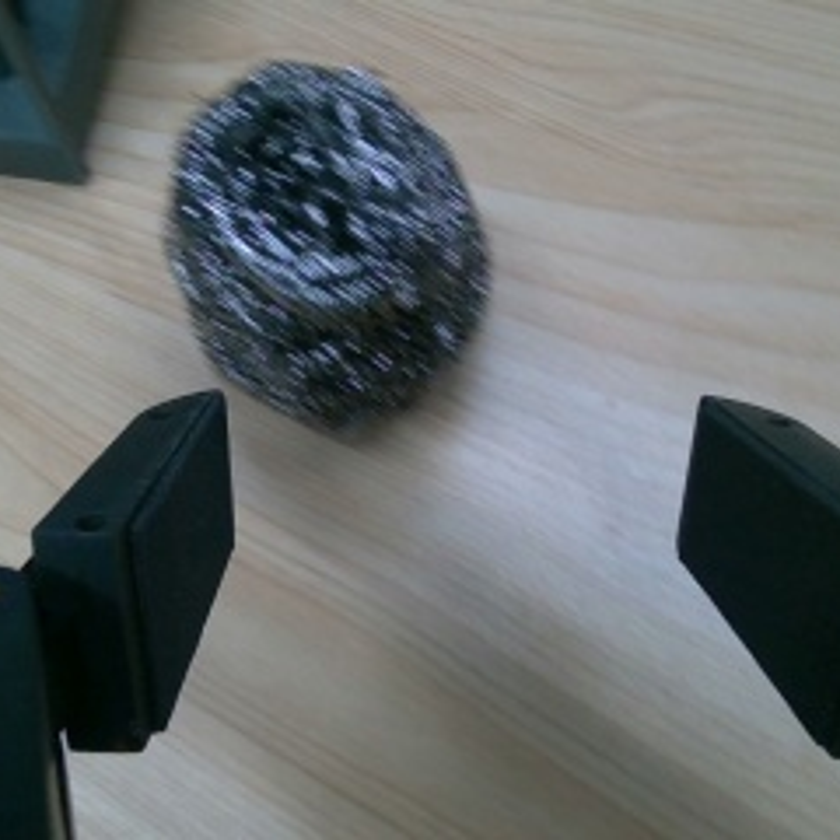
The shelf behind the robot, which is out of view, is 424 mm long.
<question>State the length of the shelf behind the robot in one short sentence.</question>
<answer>The shelf behind the robot is 424 mm long.</answer>
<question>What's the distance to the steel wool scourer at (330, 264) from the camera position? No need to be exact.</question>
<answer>125 mm</answer>
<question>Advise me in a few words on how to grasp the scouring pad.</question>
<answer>Grip gently around its sides.</answer>
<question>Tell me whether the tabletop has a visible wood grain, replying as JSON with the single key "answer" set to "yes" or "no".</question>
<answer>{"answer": "yes"}</answer>
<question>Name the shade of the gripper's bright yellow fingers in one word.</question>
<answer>Black</answer>
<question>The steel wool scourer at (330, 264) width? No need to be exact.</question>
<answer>62 mm</answer>
